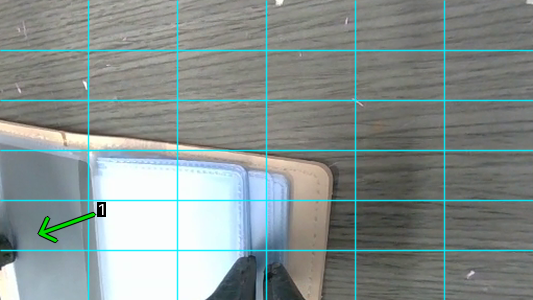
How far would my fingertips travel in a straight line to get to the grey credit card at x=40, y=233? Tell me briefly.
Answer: 102 mm away.
